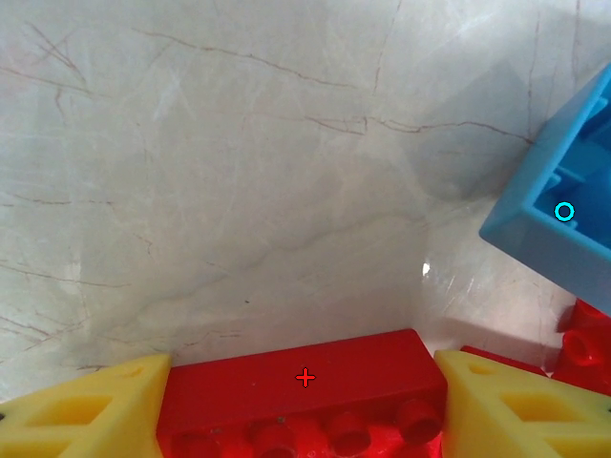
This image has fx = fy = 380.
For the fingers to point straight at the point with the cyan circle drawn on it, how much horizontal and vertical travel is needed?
0.044 meters to the right / 0.047 meters up
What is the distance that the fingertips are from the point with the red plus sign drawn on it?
0.008 meters
